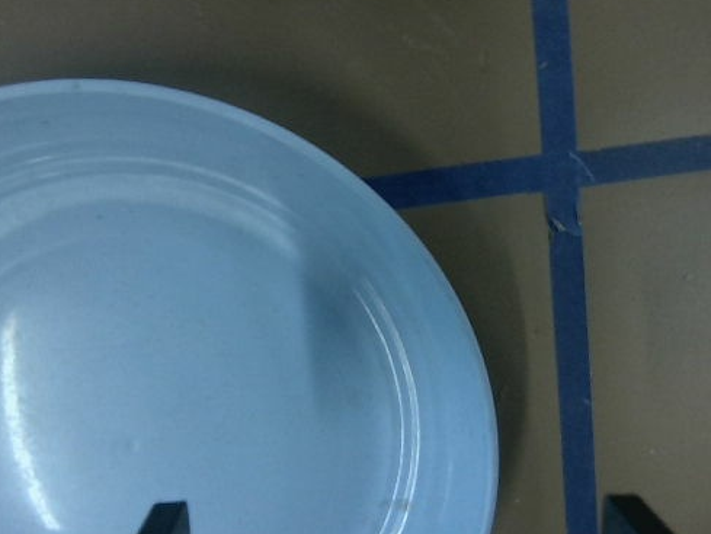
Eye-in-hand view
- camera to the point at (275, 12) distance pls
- 17.7 cm
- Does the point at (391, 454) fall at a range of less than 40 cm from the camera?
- yes
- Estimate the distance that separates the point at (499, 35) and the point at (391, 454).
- 12.2 cm
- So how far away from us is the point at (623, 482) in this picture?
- 20.9 cm
